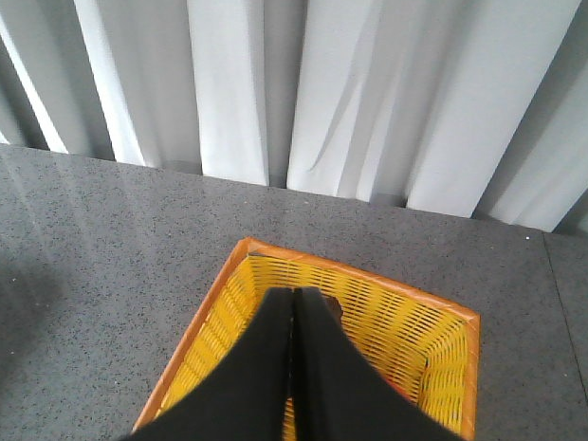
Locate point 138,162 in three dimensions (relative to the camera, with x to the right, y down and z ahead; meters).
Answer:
(-0.233, -0.087, 0.701)

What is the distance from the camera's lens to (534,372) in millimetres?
553

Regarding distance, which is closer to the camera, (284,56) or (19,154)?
(284,56)

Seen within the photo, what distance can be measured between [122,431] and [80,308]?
0.156m

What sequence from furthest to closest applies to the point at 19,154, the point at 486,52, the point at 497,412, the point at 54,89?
1. the point at 19,154
2. the point at 54,89
3. the point at 497,412
4. the point at 486,52

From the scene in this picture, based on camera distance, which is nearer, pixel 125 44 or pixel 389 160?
pixel 125 44

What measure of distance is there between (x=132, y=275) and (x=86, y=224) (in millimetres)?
108

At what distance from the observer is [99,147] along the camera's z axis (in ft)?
2.411

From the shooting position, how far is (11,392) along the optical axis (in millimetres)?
491

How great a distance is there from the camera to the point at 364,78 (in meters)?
0.526

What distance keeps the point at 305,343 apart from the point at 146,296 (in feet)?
1.715

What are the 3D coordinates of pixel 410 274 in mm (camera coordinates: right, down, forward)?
(154, 71, 622)

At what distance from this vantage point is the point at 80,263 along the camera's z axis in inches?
23.38

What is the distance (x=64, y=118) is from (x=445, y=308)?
22.61 inches

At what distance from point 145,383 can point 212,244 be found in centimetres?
19.2

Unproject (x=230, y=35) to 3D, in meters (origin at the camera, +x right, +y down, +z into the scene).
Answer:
(-0.069, -0.204, 0.511)

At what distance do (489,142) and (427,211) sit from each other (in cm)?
15.4

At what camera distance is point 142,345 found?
1.750 ft

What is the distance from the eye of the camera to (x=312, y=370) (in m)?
0.077

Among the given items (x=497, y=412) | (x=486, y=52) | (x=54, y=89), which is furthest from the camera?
(x=54, y=89)

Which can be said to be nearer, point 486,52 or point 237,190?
point 486,52

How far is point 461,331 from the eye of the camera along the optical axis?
1.689 feet

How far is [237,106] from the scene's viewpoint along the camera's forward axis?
587 millimetres
